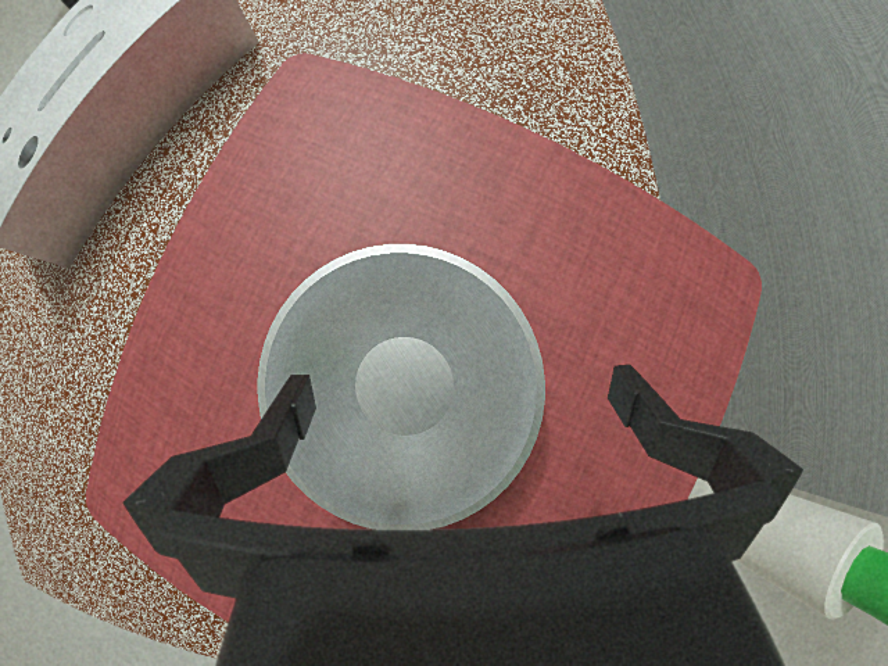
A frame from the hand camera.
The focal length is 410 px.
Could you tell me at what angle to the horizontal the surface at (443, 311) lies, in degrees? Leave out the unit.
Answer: 44
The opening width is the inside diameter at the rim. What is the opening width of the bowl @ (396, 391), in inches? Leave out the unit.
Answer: 4.4
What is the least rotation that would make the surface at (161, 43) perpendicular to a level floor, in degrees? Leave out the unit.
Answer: 0
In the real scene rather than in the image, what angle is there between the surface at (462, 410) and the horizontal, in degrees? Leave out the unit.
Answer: 40
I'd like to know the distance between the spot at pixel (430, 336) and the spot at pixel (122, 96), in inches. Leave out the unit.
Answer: 9.2
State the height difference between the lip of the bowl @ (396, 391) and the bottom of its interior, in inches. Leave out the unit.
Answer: 1.4
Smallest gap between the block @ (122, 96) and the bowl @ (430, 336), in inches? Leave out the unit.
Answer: 6.9
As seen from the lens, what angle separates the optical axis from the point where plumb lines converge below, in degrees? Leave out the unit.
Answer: 4
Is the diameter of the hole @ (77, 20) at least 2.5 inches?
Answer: no
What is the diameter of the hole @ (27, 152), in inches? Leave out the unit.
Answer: 0.8
